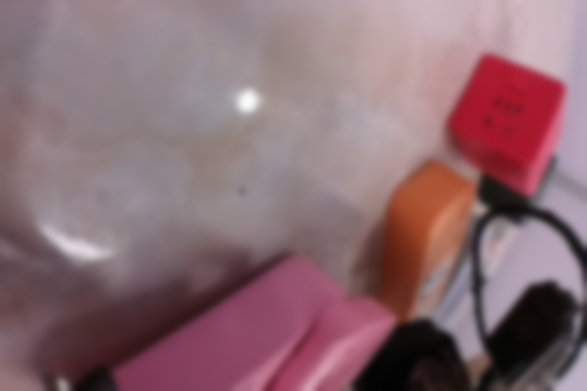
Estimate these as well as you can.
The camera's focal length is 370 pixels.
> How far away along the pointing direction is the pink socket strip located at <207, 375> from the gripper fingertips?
Counting only the direction the gripper points, the pink socket strip located at <207, 375> is ahead of the jaw tips by 0.6in.
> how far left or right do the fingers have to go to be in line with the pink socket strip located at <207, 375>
The lateral move that lines the hand up with the pink socket strip located at <207, 375> is 0.7in to the left.
